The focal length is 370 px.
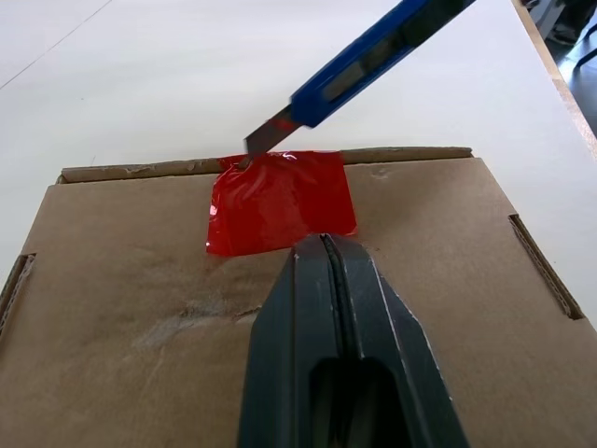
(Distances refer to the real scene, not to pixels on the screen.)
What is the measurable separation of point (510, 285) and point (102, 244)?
0.387 feet

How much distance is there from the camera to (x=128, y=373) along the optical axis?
0.280 feet

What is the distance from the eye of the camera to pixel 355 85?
10.8 cm

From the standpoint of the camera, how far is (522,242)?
0.370 feet

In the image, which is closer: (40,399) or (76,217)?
(40,399)

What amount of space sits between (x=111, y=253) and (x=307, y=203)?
59mm

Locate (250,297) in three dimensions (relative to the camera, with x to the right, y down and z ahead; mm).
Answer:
(-12, 19, 96)

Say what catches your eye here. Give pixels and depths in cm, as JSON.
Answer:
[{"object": "red tape", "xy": [281, 200], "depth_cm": 11.5}]

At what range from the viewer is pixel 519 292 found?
10.1 cm

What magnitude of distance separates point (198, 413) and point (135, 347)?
2.4cm

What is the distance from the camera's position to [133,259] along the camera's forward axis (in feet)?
0.345

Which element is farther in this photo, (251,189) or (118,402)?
(251,189)

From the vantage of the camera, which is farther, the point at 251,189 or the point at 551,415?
the point at 251,189

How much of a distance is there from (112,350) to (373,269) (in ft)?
0.217

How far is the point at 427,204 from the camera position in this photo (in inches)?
4.73

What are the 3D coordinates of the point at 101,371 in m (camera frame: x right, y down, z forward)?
(-0.046, 0.035, 0.086)

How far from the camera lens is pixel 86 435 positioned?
0.077 metres

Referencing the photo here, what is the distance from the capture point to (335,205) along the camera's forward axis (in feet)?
0.374
